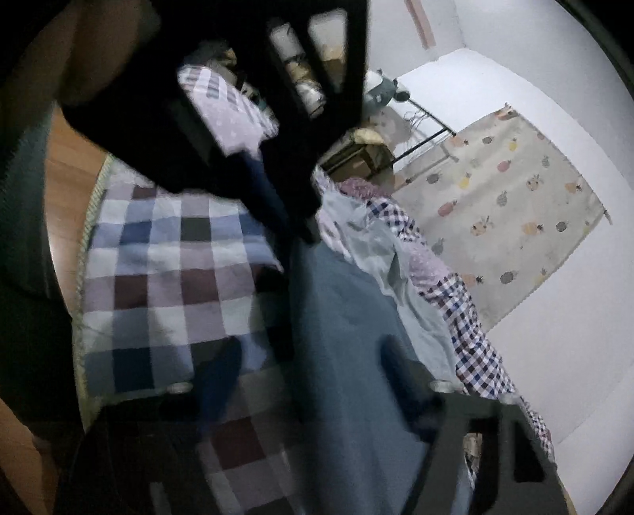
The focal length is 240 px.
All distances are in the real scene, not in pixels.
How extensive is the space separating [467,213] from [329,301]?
1566mm

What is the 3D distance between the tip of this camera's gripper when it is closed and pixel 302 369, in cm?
2.1

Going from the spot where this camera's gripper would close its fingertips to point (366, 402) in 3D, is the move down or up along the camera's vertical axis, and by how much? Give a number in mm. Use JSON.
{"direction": "down", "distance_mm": 54}

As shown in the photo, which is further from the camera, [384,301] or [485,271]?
[485,271]

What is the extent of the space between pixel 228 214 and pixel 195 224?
0.030 m

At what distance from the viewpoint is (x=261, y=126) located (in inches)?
16.95

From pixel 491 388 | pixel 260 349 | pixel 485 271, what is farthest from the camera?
pixel 485 271

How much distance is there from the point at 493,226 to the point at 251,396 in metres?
1.661

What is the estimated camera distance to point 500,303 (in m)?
1.135

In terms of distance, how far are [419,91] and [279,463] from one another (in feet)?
8.479

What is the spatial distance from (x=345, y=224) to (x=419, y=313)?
14.44 inches

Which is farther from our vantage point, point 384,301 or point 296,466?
point 384,301

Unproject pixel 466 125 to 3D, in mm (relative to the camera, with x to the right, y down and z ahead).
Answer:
(1221, -1187, 1376)

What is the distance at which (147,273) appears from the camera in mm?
137

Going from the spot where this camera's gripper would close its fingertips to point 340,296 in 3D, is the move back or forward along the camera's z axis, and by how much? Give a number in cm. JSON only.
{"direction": "forward", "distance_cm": 8.1}

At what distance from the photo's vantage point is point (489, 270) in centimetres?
120.5

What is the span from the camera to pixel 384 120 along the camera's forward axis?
153.2 centimetres

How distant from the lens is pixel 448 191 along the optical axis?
1403 mm

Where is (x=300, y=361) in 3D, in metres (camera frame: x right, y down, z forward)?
(-0.007, 0.051, 0.139)

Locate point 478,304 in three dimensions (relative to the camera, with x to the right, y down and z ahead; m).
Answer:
(0.989, 0.170, 1.208)

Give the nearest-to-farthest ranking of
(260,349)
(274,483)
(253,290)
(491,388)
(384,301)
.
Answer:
(274,483)
(260,349)
(253,290)
(384,301)
(491,388)

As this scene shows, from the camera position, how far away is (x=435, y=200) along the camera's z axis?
1.443 meters

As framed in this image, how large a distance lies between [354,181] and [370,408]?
3.711 ft

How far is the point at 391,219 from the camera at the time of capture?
1.008 m

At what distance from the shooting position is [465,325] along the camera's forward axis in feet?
2.710

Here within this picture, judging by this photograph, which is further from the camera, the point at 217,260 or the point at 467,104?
the point at 467,104

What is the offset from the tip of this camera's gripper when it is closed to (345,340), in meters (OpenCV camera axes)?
(0.023, 0.012, 0.047)
